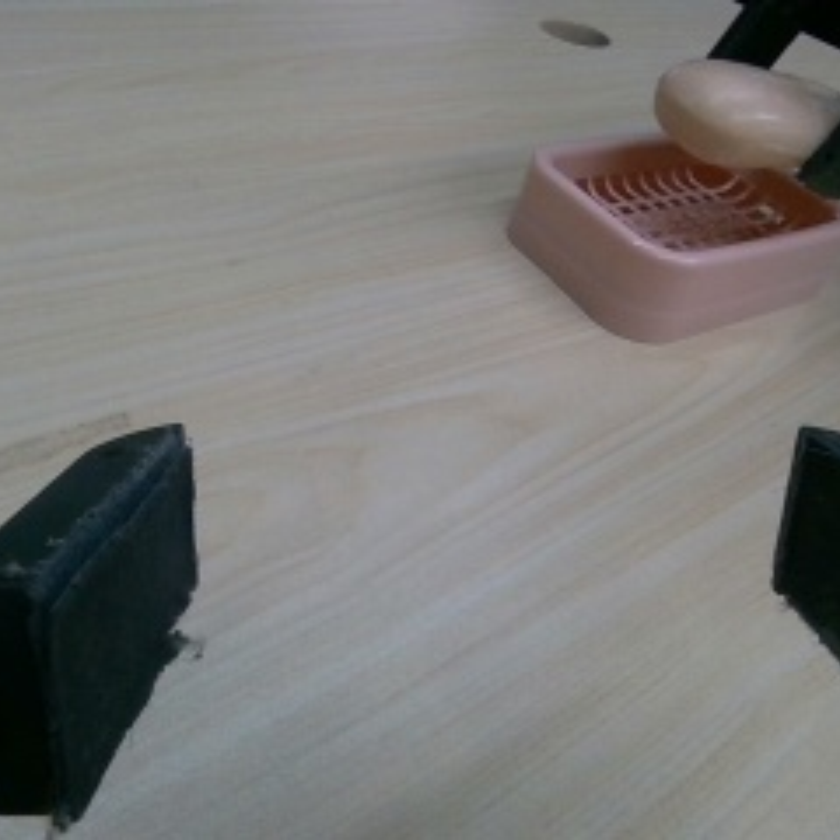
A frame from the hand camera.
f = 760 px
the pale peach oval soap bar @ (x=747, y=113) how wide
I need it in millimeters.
34mm
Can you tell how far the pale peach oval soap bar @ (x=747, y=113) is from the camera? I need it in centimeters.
24.8cm
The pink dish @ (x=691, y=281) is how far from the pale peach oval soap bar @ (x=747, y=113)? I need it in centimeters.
5.7cm
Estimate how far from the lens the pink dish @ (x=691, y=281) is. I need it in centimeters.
25.7cm
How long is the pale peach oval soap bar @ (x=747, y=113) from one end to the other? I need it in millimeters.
57mm
